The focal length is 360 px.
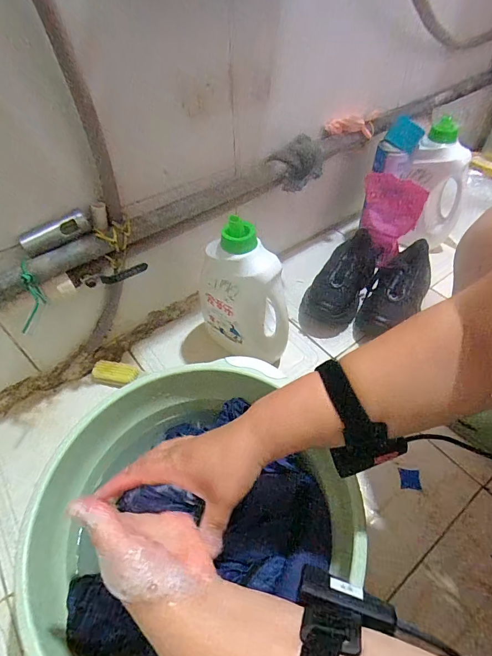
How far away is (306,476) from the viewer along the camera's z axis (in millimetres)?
455

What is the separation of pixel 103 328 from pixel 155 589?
549mm

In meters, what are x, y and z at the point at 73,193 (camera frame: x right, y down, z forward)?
(-0.235, -0.183, 0.486)

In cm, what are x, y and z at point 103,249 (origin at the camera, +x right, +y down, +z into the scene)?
(-20.6, -11.3, 51.7)

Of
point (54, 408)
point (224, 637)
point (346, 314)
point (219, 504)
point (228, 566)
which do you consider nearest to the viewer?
point (224, 637)

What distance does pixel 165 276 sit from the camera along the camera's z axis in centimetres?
74.1

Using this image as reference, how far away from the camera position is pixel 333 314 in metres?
0.72

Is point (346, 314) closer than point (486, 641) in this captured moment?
No

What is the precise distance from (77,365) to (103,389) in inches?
2.69

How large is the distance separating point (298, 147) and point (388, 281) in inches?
11.96

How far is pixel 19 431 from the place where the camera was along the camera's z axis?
613 mm

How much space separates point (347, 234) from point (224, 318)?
500 mm

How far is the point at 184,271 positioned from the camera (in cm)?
74.5

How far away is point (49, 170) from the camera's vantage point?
1.499 feet

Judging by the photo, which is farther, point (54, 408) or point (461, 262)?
point (54, 408)

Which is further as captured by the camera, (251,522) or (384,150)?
(384,150)

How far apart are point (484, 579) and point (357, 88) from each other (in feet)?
3.14

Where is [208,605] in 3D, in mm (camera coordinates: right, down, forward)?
(-25, 185, 238)

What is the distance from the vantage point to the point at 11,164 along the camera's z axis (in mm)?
438

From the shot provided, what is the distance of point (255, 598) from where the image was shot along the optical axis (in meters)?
0.25

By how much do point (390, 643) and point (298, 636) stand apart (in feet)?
0.19

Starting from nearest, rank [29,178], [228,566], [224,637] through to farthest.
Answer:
1. [224,637]
2. [228,566]
3. [29,178]

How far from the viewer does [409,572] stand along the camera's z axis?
46.8 cm
